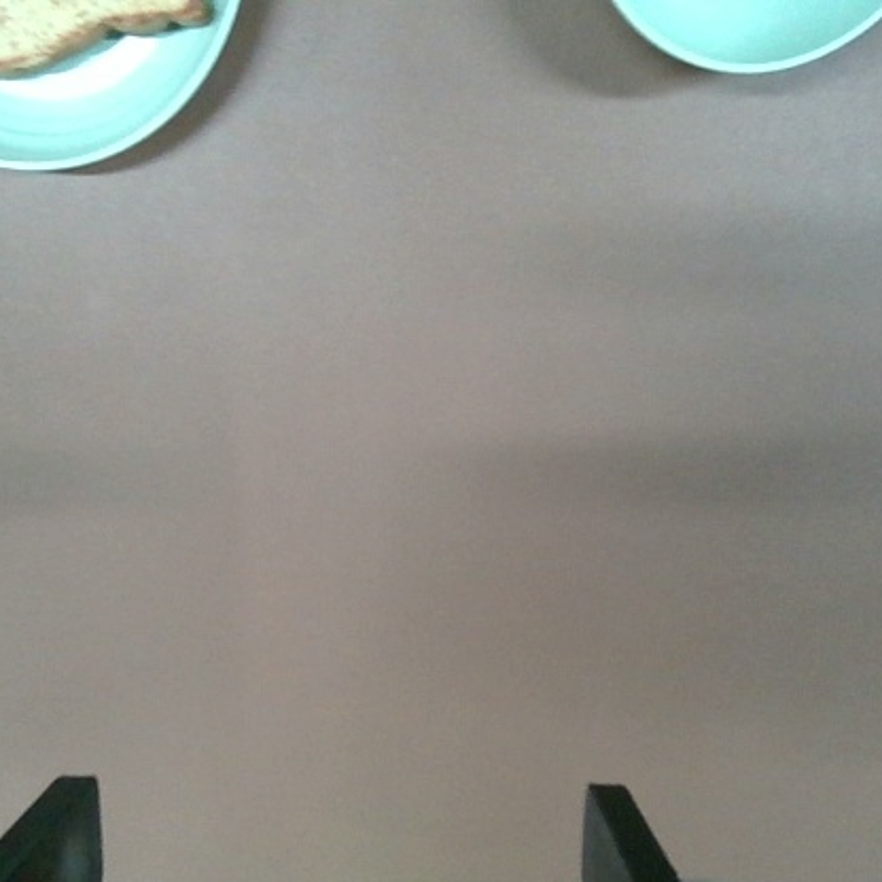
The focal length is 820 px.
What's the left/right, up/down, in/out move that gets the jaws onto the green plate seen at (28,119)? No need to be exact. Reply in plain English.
Travel 15cm left, 22cm up and 22cm forward.

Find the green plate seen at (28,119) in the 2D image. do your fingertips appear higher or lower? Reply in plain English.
The fingertips are lower in the 2D image.

